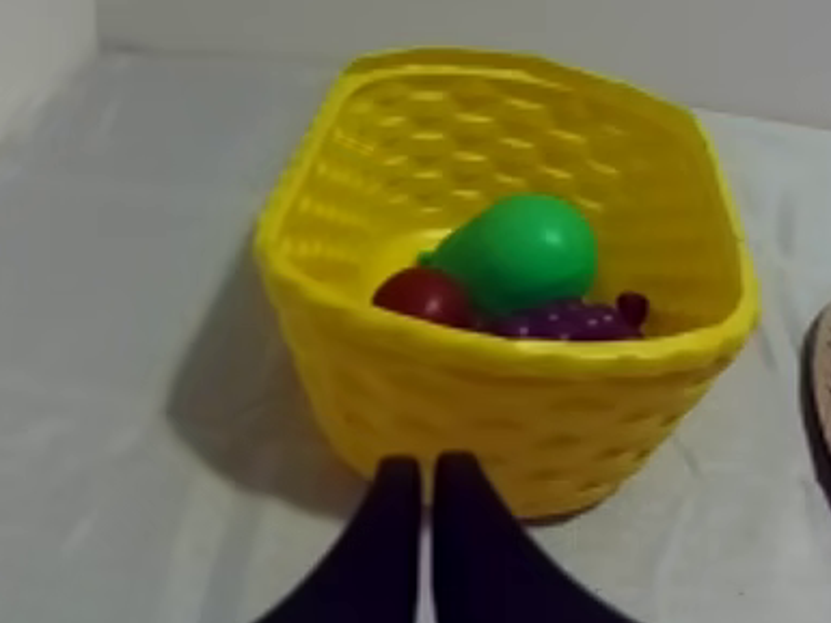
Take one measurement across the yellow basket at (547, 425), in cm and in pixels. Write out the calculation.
Actual size ≈ 18.2 cm
Edge pixels: (263, 213), (741, 346)
Apparent size = √((741 - 263)² + (346 - 213)²) = 496 px
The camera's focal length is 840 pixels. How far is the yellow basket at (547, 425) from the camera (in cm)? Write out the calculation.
Depth = focal length × actual size / apparent size = 840 × 18.2 / 496 = 30.8 cm
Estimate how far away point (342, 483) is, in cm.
35.2
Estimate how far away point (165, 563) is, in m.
0.312
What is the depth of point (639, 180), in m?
0.433
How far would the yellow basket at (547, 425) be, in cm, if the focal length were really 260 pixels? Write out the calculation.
Depth = focal length × actual size / apparent size = 260 × 18.2 / 496 = 9.5 cm
